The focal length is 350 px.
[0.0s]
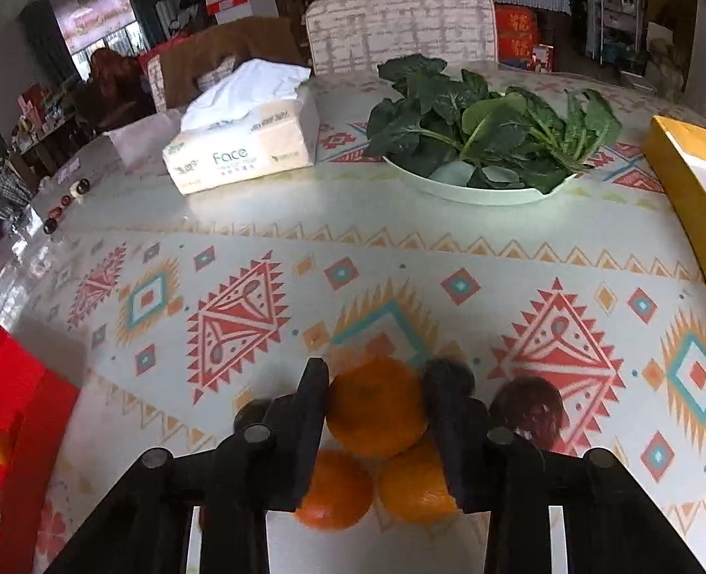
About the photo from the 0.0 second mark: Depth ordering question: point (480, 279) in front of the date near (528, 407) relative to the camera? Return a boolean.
false
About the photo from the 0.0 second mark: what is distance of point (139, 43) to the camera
approx. 4034mm
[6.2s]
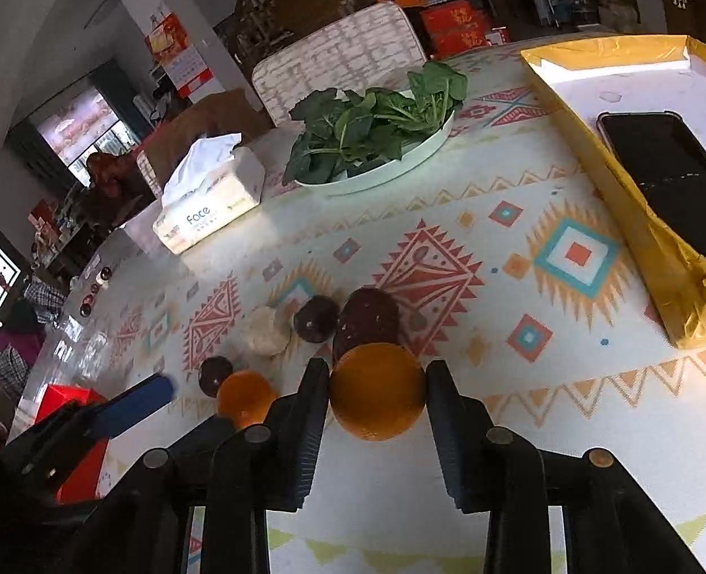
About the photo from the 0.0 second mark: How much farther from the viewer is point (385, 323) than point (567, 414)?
approx. 53mm
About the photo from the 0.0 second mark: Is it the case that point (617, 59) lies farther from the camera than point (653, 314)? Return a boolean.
true
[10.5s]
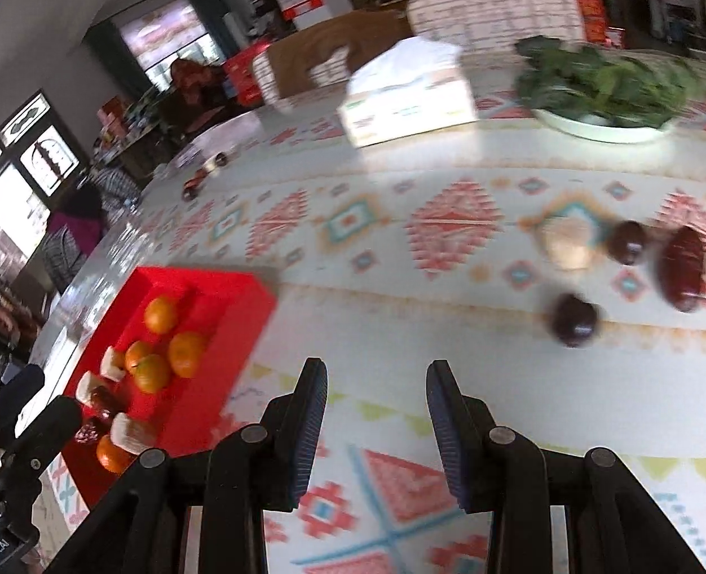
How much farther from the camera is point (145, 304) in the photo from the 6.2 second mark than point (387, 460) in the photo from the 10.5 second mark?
225mm
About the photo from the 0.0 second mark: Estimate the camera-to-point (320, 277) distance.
approx. 211mm
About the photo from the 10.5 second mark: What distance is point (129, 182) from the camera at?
approx. 1092mm
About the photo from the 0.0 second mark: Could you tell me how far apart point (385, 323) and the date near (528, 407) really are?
approx. 89mm
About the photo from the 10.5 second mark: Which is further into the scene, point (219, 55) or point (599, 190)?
point (219, 55)
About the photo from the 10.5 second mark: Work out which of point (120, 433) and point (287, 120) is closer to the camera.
point (120, 433)
